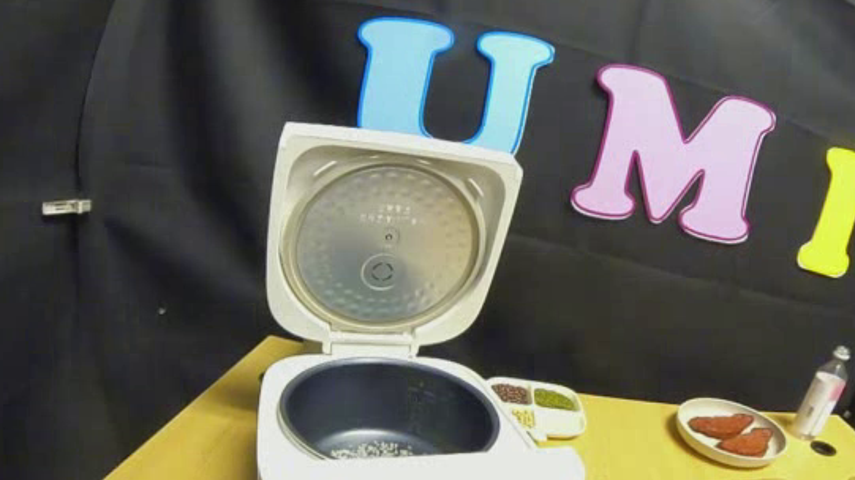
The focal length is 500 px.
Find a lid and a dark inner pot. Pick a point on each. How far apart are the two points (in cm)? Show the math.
Lid: pixel (391, 204), depth ≈ 46.3 cm
Dark inner pot: pixel (370, 409), depth ≈ 53.9 cm
Gap across the image ≈ 24.7 cm
Depth gap = 53.9 - 46.3 = 7.6 cm
Total distance = √(gap across the image² + depth gap²) = √(24.7² + 7.6²) = 25.8 cm
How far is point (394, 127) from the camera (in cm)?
79.5
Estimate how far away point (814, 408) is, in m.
0.724
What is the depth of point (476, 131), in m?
0.798
